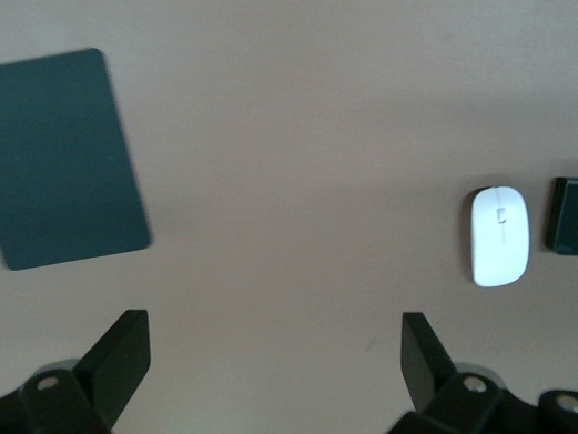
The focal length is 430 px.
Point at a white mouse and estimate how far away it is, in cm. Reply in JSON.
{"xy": [499, 212], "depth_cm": 43.8}
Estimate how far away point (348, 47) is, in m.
0.416
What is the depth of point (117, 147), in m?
0.429
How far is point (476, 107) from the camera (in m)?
0.435
